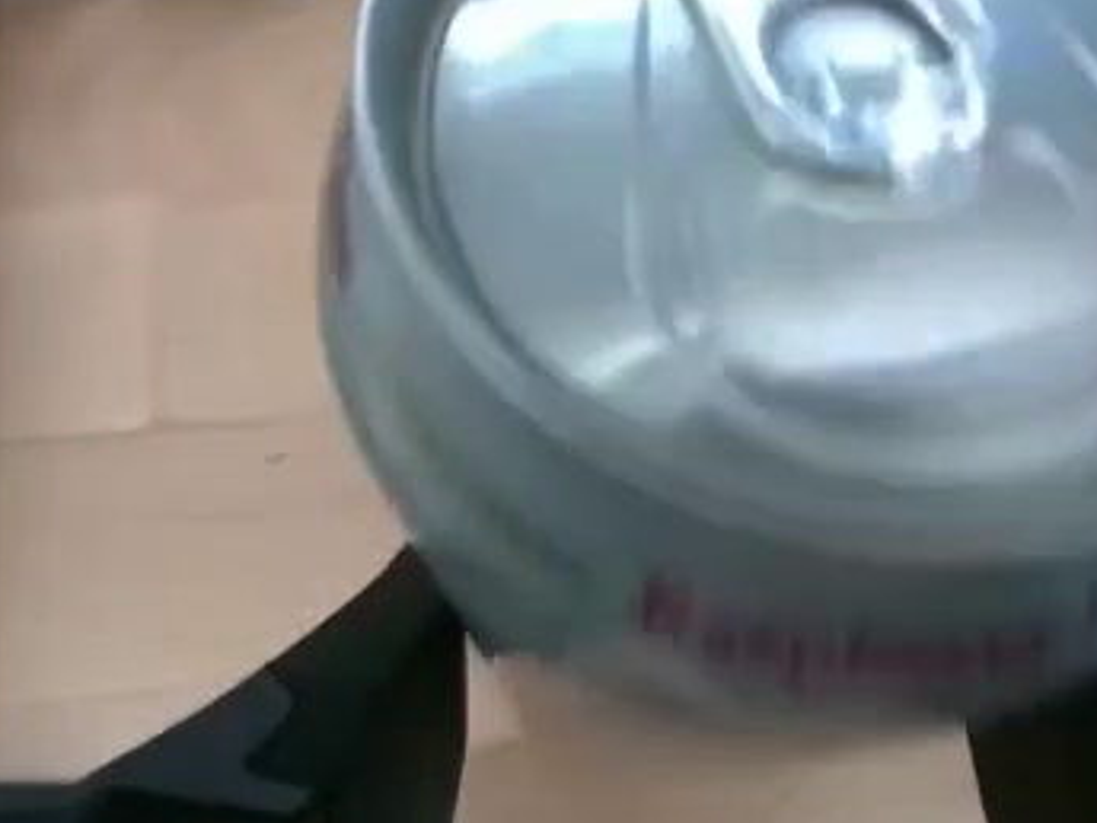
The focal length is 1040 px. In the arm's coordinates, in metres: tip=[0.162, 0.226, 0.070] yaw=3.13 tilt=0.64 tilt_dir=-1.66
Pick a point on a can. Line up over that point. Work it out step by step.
Can: at (859, 208)
Going straight down, the gripper lands at: (675, 580)
Offset right in the image: about 0.009 m
Offset up in the image: about 0.022 m
Image right, in the arm's axes = (cos(yaw), sin(yaw)) = (cos(3.13), sin(3.13)) = (-1.000, 0.012)
Image up, in the arm's axes = (-sin(yaw), cos(yaw)) = (-0.012, -1.000)
Move = offset right * image right + offset up * image up = 0.009 * (-1.000, 0.012) + 0.022 * (-0.012, -1.000) = (-0.009, -0.022) m
Target = tip + move = (0.162, 0.226) + (-0.009, -0.022) = (0.153, 0.204) m
Distance to move = sqrt((-0.009)^2 + (-0.022)^2) = 0.024 m
Lined up before the move (within 0.02 m)? 0.024 >= 0.02, so no
